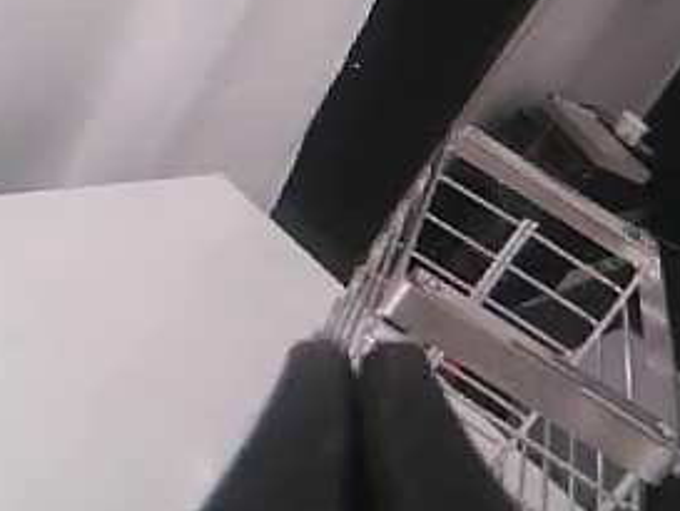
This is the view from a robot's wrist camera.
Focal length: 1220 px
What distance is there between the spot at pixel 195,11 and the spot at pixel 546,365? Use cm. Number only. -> 46.7
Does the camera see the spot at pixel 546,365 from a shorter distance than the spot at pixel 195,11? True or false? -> True
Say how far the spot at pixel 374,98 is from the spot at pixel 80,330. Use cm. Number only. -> 174.3
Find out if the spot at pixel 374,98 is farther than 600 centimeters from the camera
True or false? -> False
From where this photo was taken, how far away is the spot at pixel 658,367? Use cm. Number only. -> 42.0
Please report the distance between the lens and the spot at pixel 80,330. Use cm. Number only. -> 63.1
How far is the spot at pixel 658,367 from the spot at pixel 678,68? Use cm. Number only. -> 315.0
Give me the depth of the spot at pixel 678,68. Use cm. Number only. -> 340.4
